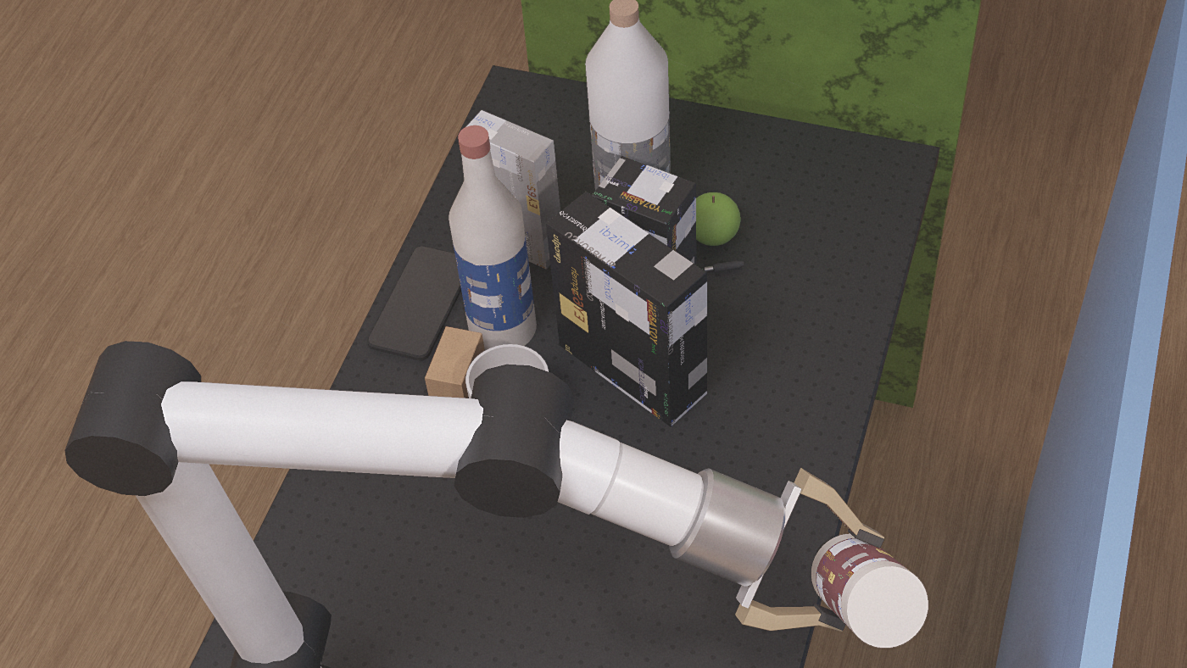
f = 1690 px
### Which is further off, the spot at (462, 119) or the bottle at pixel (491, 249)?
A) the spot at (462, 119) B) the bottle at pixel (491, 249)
A)

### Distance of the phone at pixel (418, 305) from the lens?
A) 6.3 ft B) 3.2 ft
A)

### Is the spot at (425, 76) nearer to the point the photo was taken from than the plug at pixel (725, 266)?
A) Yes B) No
B)

